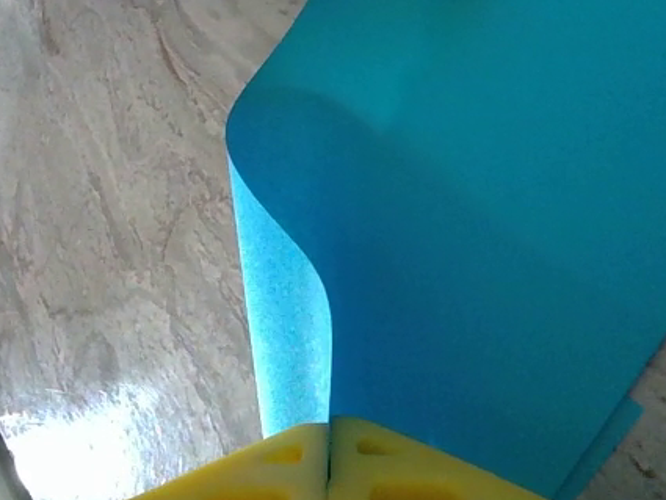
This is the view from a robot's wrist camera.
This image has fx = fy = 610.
(1) closer to camera: pixel (409, 112) or pixel (148, 369)?
Solution: pixel (409, 112)
(2) Distance from camera: which is greater, pixel (196, 381) or pixel (420, 107)?
Solution: pixel (196, 381)
(3) Estimate the depth separation of pixel (83, 5) relative to pixel (608, 455). Use inches. Spell it out.
Solution: five inches
(4) Camera-to-pixel (7, 438) range? Use inches. Spell it out.
Solution: ten inches
(5) Quick check: how far is pixel (409, 112) from pixel (196, 381)? Use inches. Spell it out.
Solution: four inches
